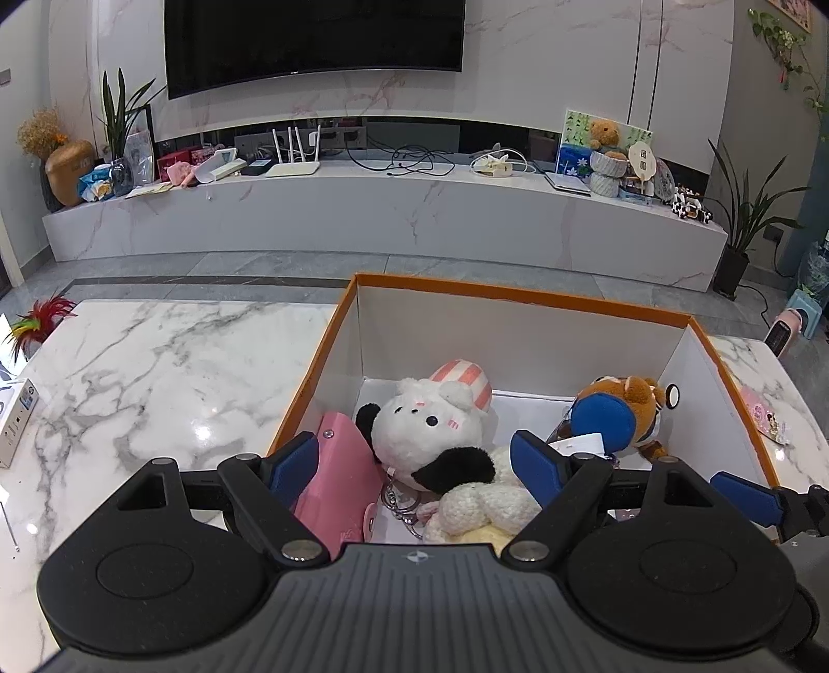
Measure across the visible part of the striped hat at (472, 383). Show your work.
Physical size ~ 4.4 cm
Edges: (443, 365), (491, 395)
Size in pixels = sqrt((491 - 443)**2 + (395 - 365)**2) = 57 px
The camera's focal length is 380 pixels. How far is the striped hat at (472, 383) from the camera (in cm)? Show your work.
Distance from the camera = focal length * physical size / size in pixels = 380 * 4.4 / 57 = 29.3 cm
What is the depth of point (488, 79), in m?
1.21
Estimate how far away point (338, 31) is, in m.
1.14
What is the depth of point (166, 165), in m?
1.52
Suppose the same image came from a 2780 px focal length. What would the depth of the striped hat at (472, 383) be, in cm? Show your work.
Distance from the camera = focal length * physical size / size in pixels = 2780 * 4.4 / 57 = 214.6 cm
